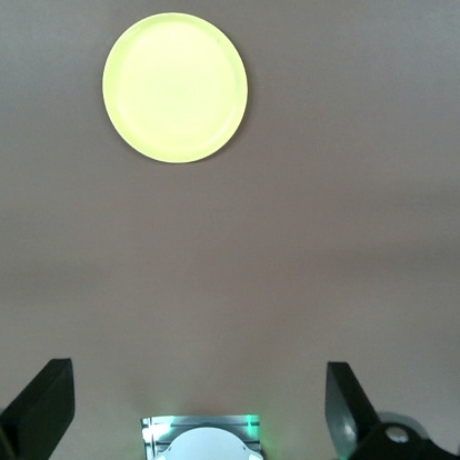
Input: Quick check: width of the yellow plate? (in cm)
Output: 18.4 cm.
Input: Report the depth value at the yellow plate. (in cm)
Output: 55.9 cm.
